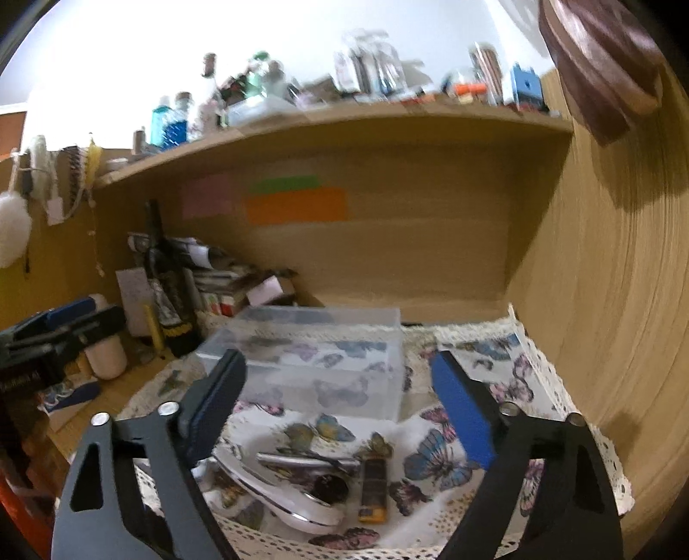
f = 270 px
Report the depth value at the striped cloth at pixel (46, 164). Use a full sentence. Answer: I can't spot any striped cloth.
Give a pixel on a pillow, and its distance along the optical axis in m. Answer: I'd need a view that shows the pillow, and this one doesn't.
